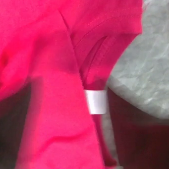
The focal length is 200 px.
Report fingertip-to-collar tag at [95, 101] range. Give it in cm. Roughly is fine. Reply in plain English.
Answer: Straight-line range from the fingertips to the collar tag at [95, 101]: 7 centimeters.
